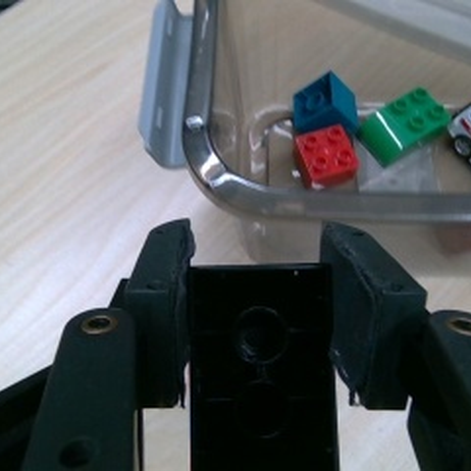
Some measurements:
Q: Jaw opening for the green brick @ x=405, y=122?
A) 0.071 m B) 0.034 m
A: B
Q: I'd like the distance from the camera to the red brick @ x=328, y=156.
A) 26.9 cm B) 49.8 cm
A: A
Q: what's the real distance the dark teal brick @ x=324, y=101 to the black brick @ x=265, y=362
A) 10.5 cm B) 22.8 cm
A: B
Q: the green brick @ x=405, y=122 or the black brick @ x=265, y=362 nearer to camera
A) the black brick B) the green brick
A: A
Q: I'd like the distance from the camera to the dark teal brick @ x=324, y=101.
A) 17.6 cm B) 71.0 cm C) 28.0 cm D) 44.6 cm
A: C
